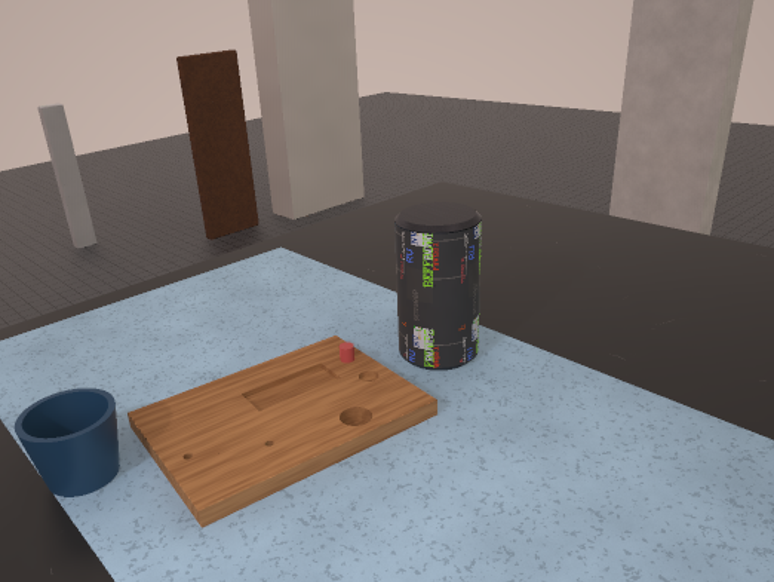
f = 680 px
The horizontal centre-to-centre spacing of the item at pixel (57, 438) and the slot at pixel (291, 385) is 15.6 cm.
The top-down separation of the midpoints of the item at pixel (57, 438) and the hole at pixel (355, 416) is 18.7 cm.
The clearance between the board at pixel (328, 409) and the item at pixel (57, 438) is 1.8 cm.
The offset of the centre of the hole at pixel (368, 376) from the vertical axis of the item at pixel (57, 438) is 21.3 cm.
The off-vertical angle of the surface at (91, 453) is 9°.
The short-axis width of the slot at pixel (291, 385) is 3.0 cm.
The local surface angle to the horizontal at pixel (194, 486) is 0°.
